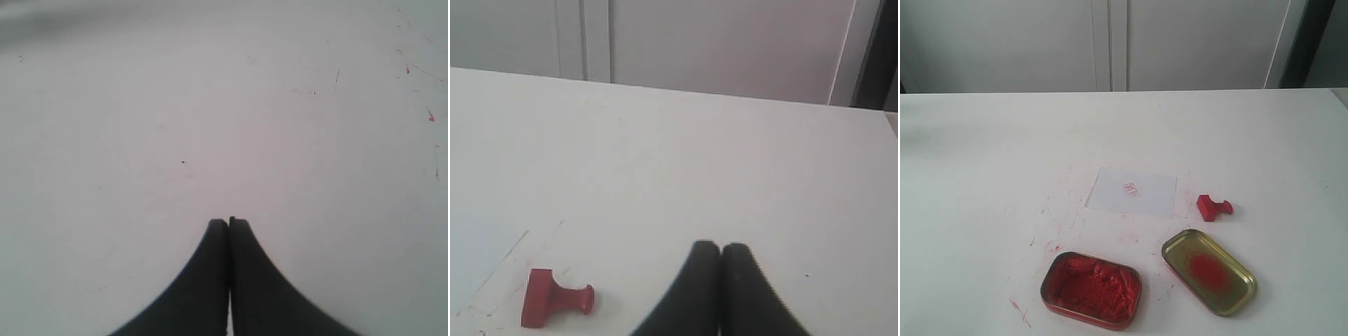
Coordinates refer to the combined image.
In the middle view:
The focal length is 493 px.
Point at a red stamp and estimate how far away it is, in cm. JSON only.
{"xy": [555, 298], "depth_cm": 40.5}
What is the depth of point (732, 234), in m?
0.506
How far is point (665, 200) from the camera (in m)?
0.540
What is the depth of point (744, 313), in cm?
8.2
